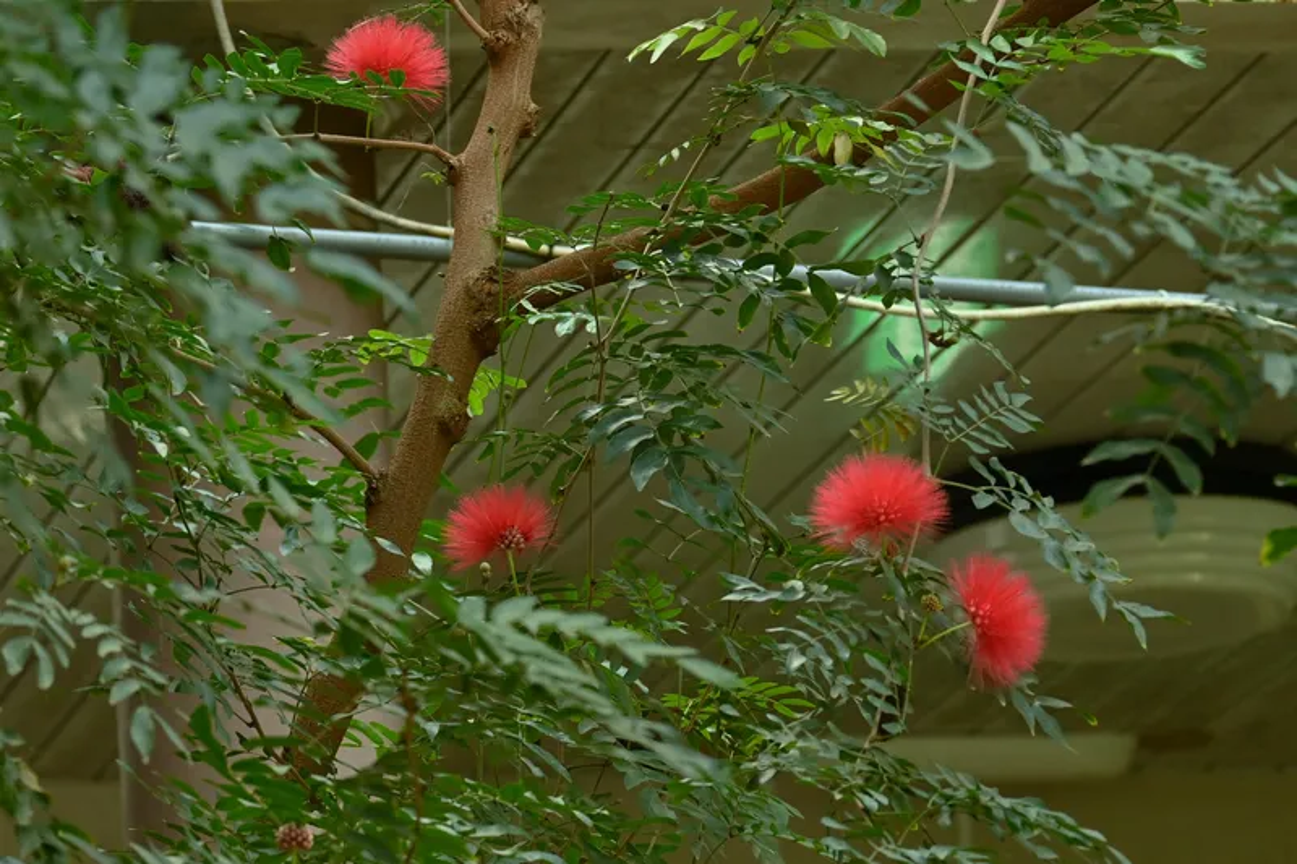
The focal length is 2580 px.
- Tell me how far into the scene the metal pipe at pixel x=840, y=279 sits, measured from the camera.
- Around 65.5 in.
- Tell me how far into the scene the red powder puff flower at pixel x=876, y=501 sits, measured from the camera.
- Around 49.5 in.
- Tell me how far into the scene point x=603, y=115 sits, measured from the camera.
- Around 84.3 in.
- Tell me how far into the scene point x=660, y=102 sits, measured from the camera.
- Around 83.6 in.
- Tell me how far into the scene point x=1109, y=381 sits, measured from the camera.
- Around 97.1 in.
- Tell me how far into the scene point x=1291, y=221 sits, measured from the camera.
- Around 38.2 in.
